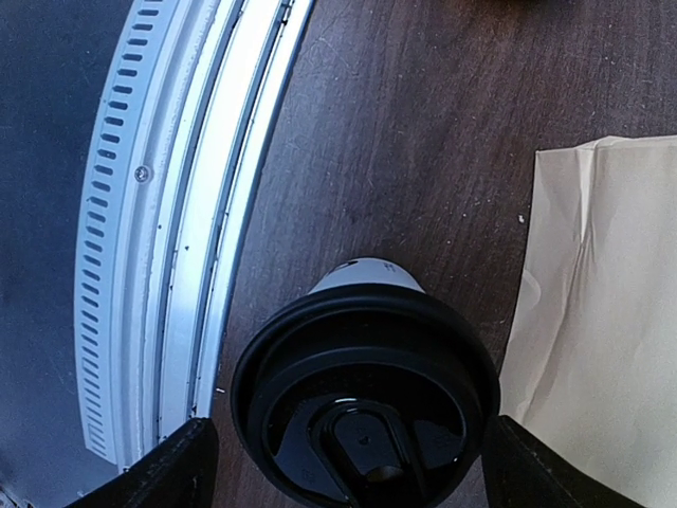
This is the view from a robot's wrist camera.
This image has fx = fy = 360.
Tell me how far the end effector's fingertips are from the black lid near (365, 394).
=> About 1.9 cm
